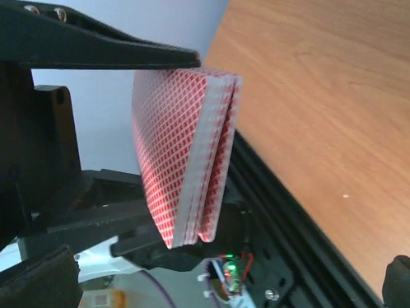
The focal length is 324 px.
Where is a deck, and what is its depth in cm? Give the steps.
Pixel: (185, 156)
Edges: (165, 244), (189, 70)
Span in the image = sqrt((189 - 165)**2 + (244 - 70)**2) = 176 px
Real span ~ 6.5 cm
Distance = focal length * real span / span in the image = 324 * 6.5 / 176 = 12.0 cm
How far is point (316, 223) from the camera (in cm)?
30.7
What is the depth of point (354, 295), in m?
0.281
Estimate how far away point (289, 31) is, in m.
0.370
